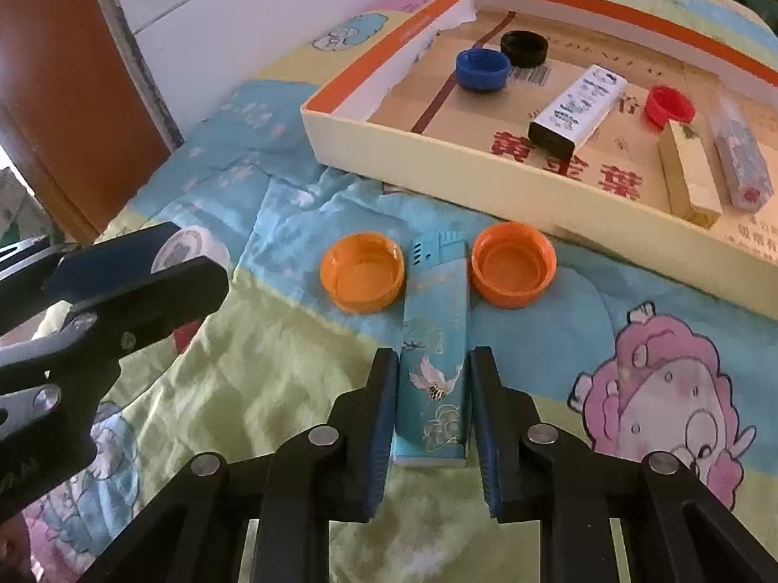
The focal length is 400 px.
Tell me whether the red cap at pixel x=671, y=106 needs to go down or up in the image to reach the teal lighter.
Down

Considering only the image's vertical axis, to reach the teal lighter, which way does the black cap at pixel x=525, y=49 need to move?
Down

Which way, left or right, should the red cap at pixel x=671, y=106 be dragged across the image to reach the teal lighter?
Left

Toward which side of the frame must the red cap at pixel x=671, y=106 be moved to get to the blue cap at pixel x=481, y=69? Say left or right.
Left

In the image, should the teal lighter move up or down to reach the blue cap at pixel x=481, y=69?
Up

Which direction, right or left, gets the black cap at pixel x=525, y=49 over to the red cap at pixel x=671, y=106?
Right

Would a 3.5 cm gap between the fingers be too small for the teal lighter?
No

